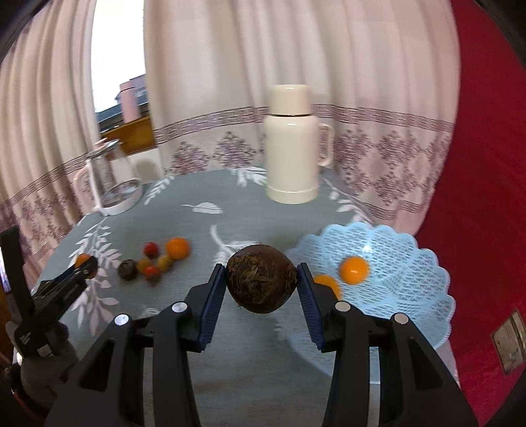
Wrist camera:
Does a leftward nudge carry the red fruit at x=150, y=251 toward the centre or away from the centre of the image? away from the centre
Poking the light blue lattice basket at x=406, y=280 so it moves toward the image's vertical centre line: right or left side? right
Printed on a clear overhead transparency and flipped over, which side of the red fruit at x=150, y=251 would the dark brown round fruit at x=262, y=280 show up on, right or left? left
